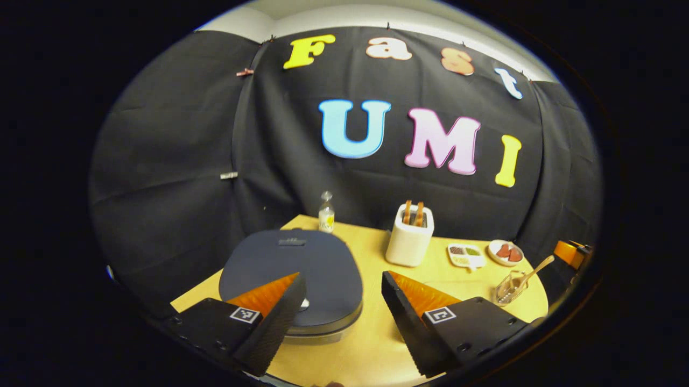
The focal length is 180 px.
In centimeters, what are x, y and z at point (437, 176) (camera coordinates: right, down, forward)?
(41.5, -10.5, 68.7)

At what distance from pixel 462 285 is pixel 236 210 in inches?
46.06

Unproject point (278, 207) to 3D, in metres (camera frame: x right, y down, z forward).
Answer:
(-0.366, 0.066, 0.901)

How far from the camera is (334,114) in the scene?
2.382 feet

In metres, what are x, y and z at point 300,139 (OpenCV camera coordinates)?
(-0.222, -0.324, 0.793)

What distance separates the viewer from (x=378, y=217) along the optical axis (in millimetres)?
794

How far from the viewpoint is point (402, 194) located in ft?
2.447

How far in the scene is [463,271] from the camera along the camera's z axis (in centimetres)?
43.8

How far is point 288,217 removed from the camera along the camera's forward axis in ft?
2.985

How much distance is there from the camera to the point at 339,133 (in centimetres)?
74.3

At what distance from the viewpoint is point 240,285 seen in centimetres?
20.0

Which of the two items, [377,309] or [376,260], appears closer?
[377,309]

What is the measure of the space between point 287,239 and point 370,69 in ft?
2.889

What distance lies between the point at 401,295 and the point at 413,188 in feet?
2.287

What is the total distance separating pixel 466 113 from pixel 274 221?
1.208 m

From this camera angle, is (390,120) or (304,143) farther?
(304,143)

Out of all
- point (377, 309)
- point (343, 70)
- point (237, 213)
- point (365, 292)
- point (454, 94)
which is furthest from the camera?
point (237, 213)

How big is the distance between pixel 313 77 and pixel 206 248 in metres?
1.179

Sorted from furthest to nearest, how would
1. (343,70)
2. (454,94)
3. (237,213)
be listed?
(237,213), (343,70), (454,94)

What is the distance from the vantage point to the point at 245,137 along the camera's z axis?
820 mm

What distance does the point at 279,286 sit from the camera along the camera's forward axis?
0.365 ft

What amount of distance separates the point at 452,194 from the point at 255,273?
2.647 feet

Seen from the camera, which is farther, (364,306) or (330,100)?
(330,100)
